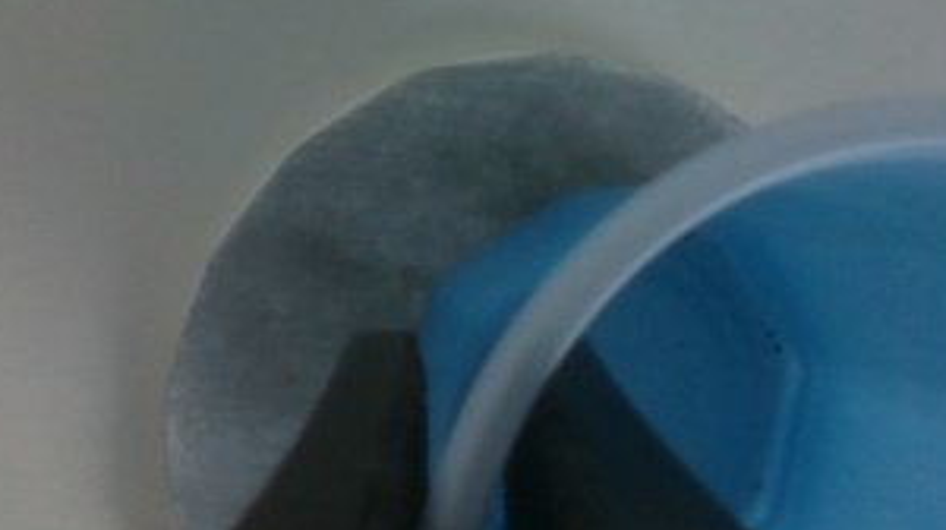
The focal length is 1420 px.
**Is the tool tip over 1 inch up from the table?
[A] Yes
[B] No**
A

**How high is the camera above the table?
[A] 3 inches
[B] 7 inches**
B

